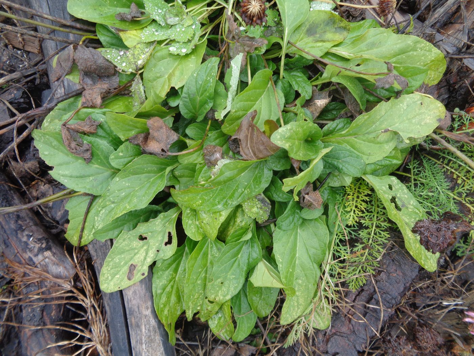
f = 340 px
the green leaf at 388,126 longest visible dimension:
86 millimetres
true width of the leaf with insect holes at 139,251:
32 millimetres
the brown dead leaf at 94,75 → the green leaf at 388,126 length:
218 millimetres
